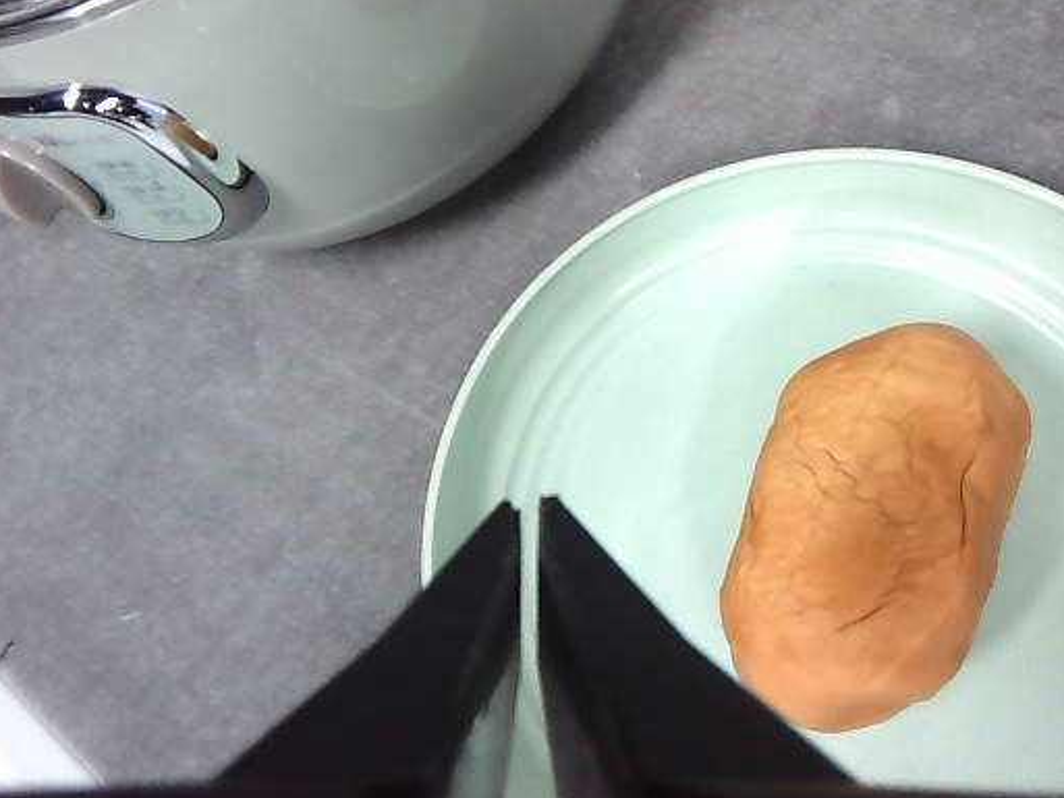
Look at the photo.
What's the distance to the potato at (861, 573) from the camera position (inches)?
7.1 in

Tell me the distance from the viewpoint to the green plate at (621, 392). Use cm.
26.9 cm

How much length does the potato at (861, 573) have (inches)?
3.4 in

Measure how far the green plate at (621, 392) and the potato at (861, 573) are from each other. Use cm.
10.0 cm

